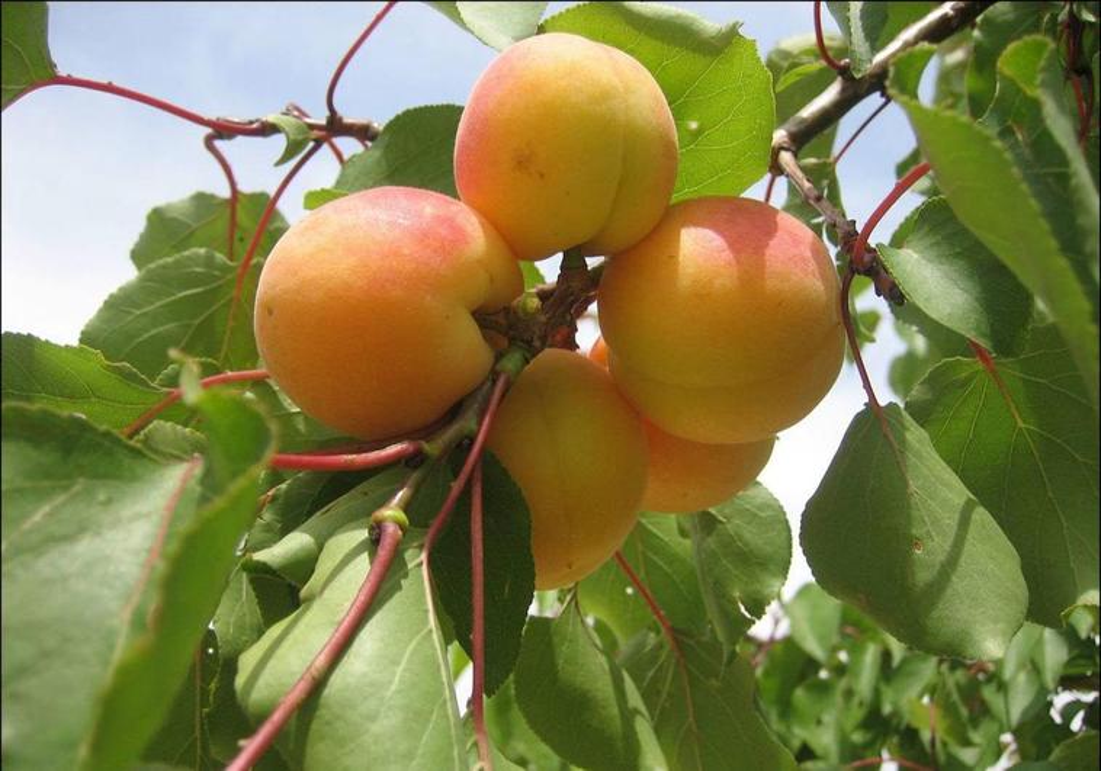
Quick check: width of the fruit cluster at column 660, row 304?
101 mm.

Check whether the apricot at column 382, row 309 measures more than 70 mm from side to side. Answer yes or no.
No.

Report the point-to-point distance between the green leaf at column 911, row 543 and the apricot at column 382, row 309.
103 mm.

